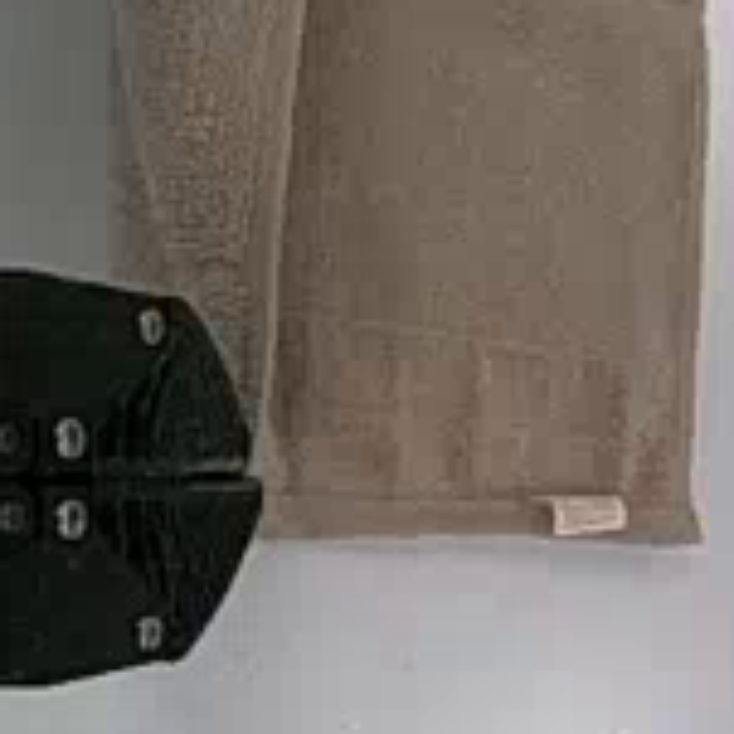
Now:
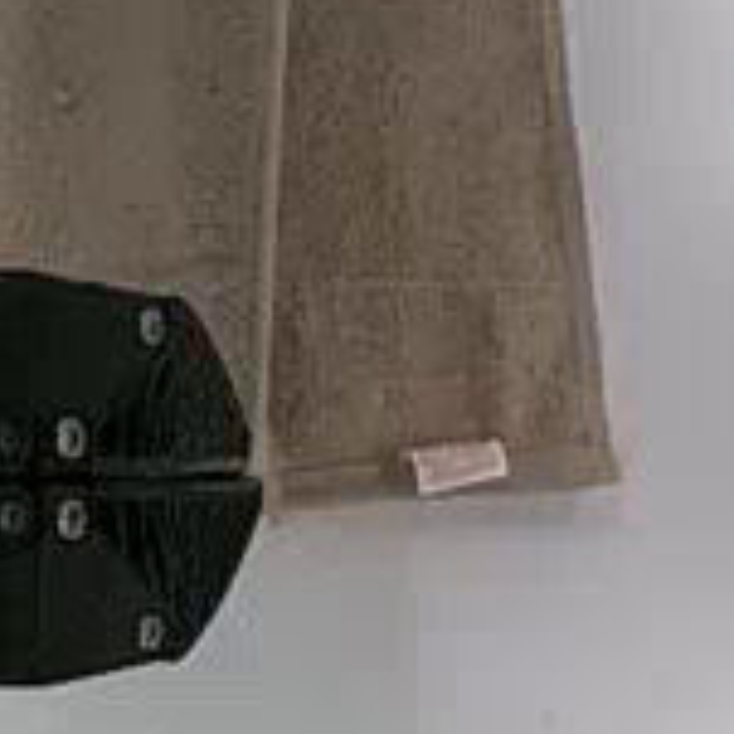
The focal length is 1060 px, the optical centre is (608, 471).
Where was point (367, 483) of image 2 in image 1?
[516, 524]
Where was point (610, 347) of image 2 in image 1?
[704, 430]
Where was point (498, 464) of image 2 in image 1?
[617, 516]
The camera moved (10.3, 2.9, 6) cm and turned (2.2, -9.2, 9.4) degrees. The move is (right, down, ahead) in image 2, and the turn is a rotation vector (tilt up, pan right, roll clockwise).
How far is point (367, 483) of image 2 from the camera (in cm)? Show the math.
Same point in image 1: (516, 524)
Lens distortion: small
With the camera's turn undone = (516, 524) rotated by (-2.2, 9.2, -9.4) degrees = (699, 565)
Disparity in x = 699 − 367 = 332 px
Pixels from centre = 699 − 608 = 91 px
Depth = (focal length × move right − pixels from centre × move ahead) / disparity = (1060 × 10.3 − 91 × 6) / 332 = (10918 − 546) / 332 = 10372 / 332 = 31.2 cm
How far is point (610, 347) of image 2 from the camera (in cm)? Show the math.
Same point in image 1: (704, 430)
Lens distortion: small
With the camera's turn undone = (704, 430) rotated by (-2.2, 9.2, -9.4) degrees = (874, 440)
Disparity in x = 874 − 610 = 264 px
Pixels from centre = 874 − 608 = 266 px
Depth = (focal length × move right − pixels from centre × move ahead) / disparity = (1060 × 10.3 − 266 × 6) / 264 = (10918 − 1596) / 264 = 9322 / 264 = 35.3 cm
